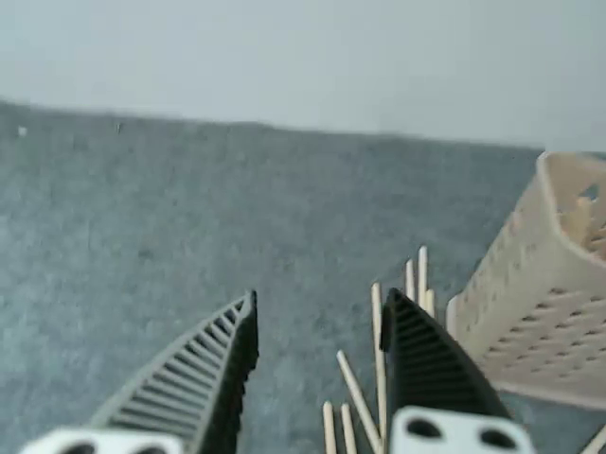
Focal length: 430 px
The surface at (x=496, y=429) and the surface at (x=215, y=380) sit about two inches from each other.
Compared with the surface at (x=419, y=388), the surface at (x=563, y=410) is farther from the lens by eight inches.
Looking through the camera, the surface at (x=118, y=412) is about three inches away.
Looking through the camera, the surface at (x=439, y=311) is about fourteen inches away.
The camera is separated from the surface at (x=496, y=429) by three inches.
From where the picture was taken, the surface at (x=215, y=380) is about three inches away.
